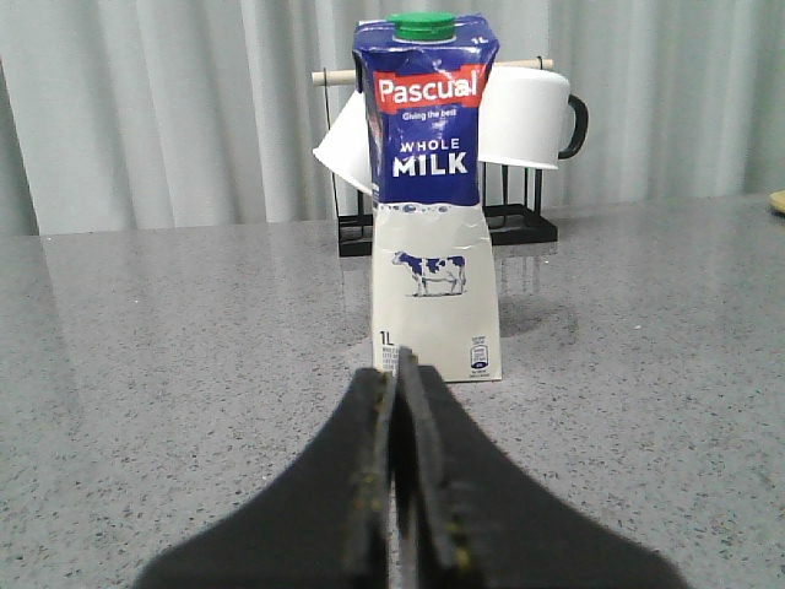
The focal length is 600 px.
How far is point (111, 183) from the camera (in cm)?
76.0
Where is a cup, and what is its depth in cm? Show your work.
Location: (524, 98)
Endpoints: (527, 167), (539, 69)
Size in pixels = sqrt((539 - 527)^2 + (167 - 69)^2) = 99 px
True size ≈ 8.7 cm
Depth = focal length * true size / size in pixels = 600 * 8.7 / 99 = 52.7 cm
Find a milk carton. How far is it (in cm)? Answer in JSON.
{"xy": [423, 61], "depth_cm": 29.2}
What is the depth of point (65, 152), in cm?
74.2
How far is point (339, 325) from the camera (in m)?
0.440
